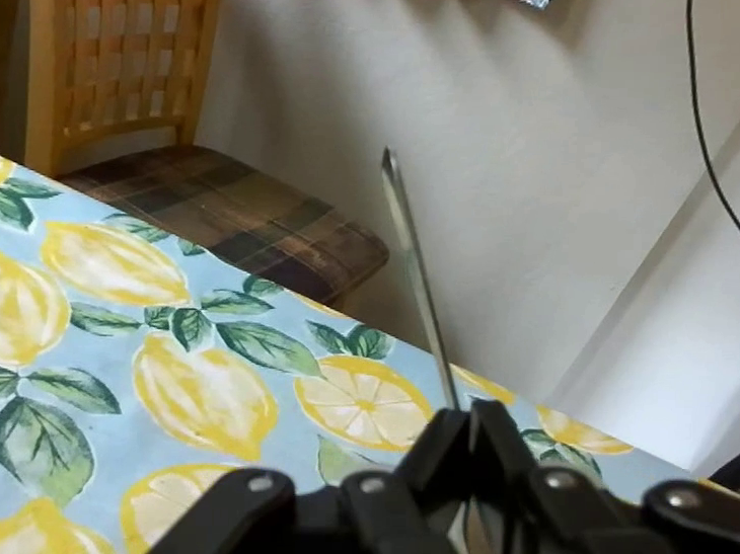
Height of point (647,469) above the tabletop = 0 cm
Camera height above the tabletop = 24 cm
